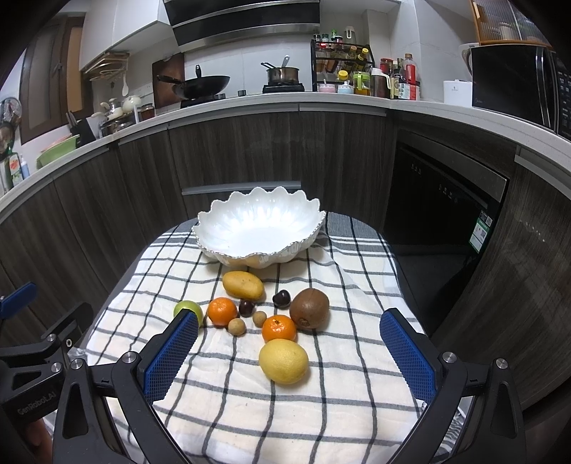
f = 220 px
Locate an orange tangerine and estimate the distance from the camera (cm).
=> (222,311), 31 cm
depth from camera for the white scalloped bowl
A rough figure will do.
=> approximately 51 cm
